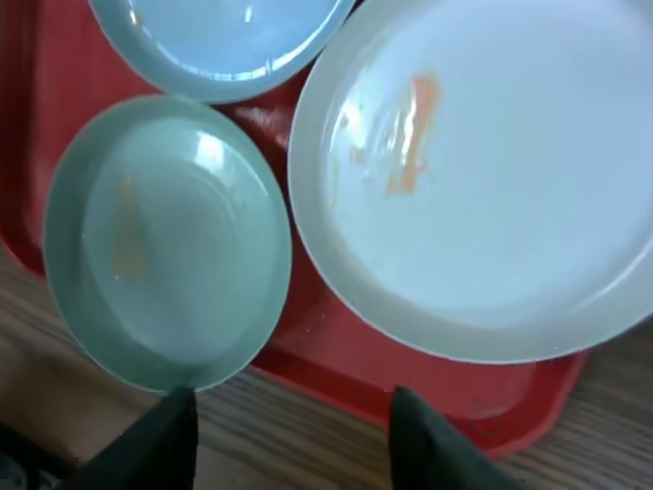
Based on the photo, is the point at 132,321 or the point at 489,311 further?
the point at 132,321

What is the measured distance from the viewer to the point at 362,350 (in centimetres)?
27.0

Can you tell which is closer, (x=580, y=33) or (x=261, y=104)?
(x=580, y=33)

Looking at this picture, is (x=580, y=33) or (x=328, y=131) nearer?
(x=580, y=33)

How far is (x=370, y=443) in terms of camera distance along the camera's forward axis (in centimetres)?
28.1

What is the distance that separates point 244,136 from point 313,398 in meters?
0.17

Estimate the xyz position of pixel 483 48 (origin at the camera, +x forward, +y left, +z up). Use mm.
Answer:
(215, -74, 93)

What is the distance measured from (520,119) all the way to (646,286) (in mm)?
93

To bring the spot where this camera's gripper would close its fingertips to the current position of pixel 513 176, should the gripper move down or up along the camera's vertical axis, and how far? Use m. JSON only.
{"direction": "up", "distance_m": 0.069}

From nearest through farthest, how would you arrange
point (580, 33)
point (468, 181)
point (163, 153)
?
point (580, 33) < point (468, 181) < point (163, 153)

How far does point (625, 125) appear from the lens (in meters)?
0.20

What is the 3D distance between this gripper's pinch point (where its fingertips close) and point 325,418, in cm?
20.8

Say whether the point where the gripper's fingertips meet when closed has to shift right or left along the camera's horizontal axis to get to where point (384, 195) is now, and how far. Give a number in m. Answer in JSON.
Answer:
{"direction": "right", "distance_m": 0.039}

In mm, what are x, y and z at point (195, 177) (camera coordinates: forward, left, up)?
(282, 86, 44)

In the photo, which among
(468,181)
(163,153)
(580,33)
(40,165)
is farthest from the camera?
(40,165)

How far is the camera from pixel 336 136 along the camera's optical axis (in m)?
0.25

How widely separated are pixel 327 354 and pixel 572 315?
5.33 inches

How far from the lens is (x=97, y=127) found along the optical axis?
0.924 feet

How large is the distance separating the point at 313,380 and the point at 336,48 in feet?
0.63

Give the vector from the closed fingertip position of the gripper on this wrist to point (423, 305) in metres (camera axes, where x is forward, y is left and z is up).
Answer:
(0.155, -0.061, 0.001)

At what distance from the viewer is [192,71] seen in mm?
267

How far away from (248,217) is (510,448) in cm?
19.6

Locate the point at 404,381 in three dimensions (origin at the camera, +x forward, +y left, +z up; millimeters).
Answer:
(265, -46, -81)

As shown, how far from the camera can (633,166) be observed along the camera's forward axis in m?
0.20

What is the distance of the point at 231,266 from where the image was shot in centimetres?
28.3

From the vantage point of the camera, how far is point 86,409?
35.9cm

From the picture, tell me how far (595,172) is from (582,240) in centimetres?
3.2
